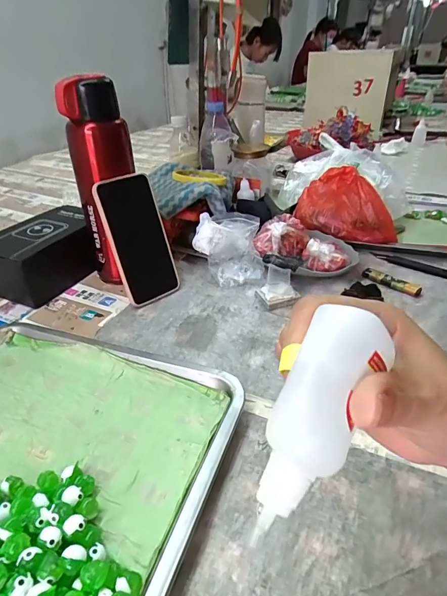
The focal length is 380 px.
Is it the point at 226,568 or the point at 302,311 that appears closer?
the point at 302,311

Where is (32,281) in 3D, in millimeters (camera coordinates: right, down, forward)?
(-249, -21, 496)

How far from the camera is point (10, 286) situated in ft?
1.66

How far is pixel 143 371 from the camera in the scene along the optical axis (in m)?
0.40

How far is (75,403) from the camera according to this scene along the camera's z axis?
0.37 m

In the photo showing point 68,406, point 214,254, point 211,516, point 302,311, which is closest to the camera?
point 302,311

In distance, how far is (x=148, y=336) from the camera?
45.7 centimetres

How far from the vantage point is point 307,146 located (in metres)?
1.07

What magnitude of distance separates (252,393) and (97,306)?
25.0 centimetres

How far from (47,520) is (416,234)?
66.6cm

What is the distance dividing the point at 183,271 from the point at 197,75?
45.9cm

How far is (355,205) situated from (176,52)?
0.47 meters

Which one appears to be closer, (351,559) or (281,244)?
(351,559)

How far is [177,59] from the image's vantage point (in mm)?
752

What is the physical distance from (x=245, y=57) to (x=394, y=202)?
2.05 meters

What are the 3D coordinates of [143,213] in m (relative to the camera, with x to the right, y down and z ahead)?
(-0.111, -0.118, 0.532)

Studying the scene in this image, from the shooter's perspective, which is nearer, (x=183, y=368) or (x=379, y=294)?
(x=183, y=368)

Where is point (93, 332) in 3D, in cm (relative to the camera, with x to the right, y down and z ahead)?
(-15.9, 4.2, 46.7)

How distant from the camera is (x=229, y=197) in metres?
0.67

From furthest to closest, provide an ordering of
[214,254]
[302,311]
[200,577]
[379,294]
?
[214,254] > [379,294] > [200,577] > [302,311]

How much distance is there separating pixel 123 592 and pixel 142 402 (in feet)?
0.53

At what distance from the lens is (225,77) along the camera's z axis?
2.299ft

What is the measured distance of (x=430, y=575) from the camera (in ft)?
0.81
